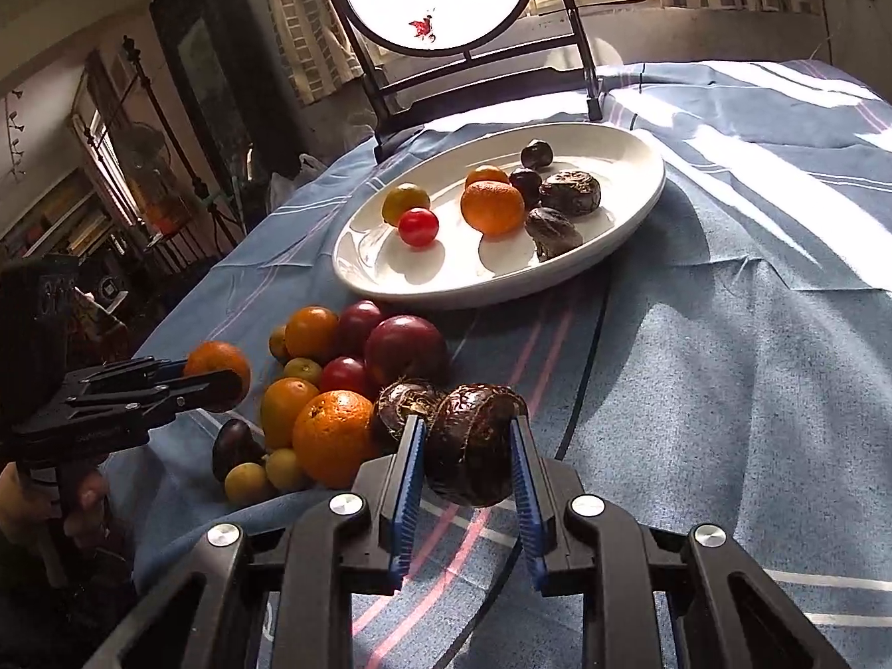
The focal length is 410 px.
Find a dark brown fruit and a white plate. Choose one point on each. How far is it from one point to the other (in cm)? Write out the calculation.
Dark brown fruit: pixel (467, 446), depth ~ 11.1 cm
White plate: pixel (467, 270), depth ~ 26.9 cm
Offset across the image ~ 7.1 cm
Depth offset = 26.9 - 11.1 = 15.8 cm
Straight-line distance = sqrt(offset across the image**2 + depth offset**2) = sqrt(7.1**2 + 15.8**2) = 17.3 cm
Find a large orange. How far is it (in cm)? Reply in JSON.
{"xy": [331, 434], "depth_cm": 16.3}
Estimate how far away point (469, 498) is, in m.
0.114
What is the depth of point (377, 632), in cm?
11.0
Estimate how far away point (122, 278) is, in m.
2.887
